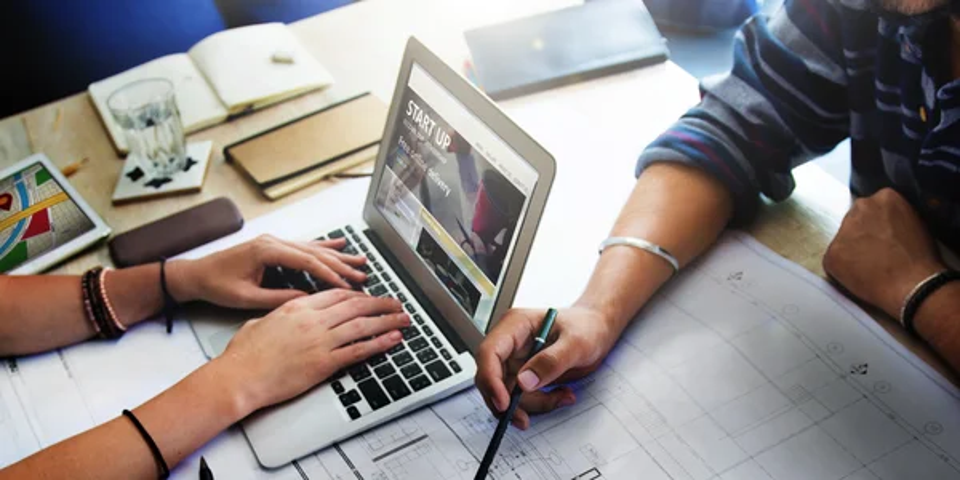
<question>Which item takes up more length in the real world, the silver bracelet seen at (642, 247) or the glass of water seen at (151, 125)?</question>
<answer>the glass of water</answer>
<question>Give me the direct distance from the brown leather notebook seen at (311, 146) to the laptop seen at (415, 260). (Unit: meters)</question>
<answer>0.26 m</answer>
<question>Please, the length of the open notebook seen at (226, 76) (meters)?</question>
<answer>0.27 m</answer>
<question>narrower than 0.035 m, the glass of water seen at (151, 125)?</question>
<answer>no</answer>
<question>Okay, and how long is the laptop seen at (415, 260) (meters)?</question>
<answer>0.37 m</answer>
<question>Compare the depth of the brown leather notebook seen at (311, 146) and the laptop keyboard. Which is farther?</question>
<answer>the brown leather notebook</answer>
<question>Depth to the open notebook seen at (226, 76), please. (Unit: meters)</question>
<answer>1.52 m</answer>
